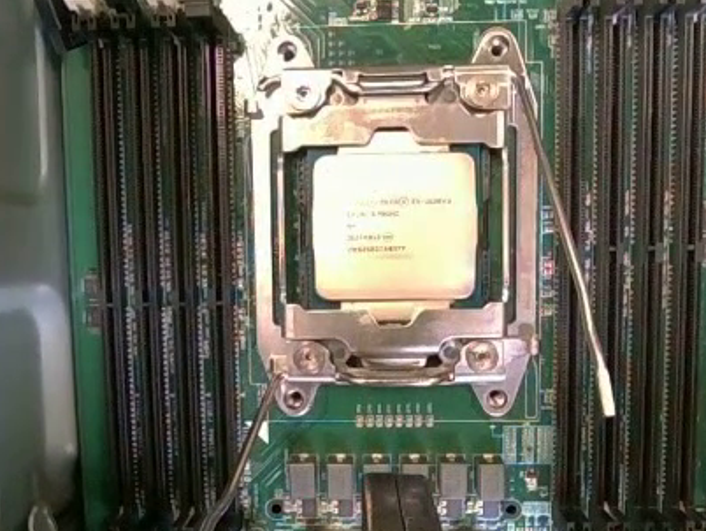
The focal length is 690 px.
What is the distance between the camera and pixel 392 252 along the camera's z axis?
0.182 metres

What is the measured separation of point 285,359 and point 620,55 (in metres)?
0.118

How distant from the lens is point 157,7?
0.175 meters

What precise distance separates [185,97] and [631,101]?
118 mm

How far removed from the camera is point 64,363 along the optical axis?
0.630ft

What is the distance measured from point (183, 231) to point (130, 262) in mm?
18

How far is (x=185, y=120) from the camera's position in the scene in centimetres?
18.6

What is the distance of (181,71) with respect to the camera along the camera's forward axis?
186 mm

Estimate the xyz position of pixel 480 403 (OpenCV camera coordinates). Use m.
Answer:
(0.035, 0.038, 0.188)

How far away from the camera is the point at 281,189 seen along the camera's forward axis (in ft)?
0.603

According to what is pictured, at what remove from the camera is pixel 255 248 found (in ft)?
0.618

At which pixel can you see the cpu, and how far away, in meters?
[394, 227], 0.181 meters

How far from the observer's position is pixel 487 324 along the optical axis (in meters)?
0.181

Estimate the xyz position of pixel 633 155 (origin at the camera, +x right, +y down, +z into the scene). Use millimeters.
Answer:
(74, -29, 186)
